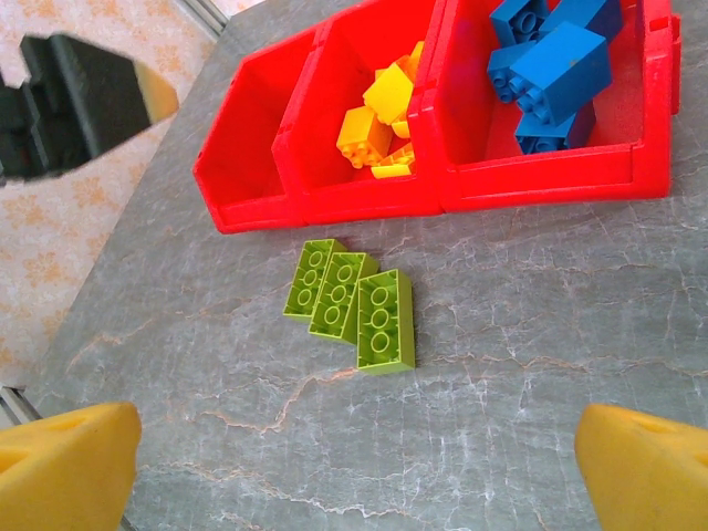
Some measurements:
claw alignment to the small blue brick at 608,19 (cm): right: 16.4 / up: 9.3
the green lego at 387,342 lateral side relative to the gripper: right
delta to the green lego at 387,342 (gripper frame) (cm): right: 1.8 / down: 9.0 / forward: 15.2
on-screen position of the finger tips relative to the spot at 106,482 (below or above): above
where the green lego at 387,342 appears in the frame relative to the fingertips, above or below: above
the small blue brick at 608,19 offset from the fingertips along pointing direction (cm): 25.3
